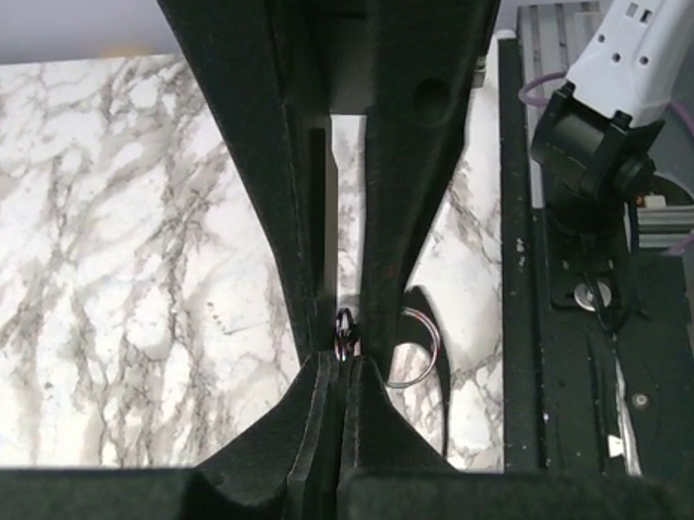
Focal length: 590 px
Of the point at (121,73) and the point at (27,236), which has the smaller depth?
point at (27,236)
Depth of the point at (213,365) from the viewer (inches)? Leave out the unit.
21.0
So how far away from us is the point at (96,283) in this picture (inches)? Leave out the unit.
23.9
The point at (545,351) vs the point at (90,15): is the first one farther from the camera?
No
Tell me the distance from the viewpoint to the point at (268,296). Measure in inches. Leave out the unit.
22.1
